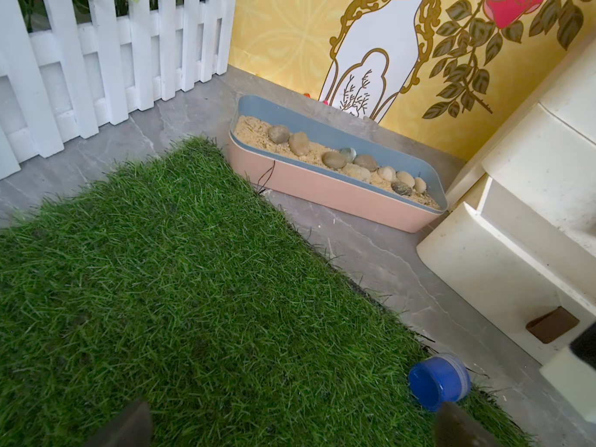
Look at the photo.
The arm's lateral step to align the jaws with the brown handle @ (x=547, y=327) is 25.6 cm to the right.
